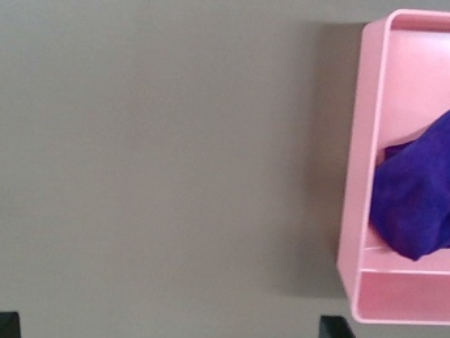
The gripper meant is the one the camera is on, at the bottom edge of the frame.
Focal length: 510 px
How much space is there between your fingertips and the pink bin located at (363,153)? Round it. 41 cm
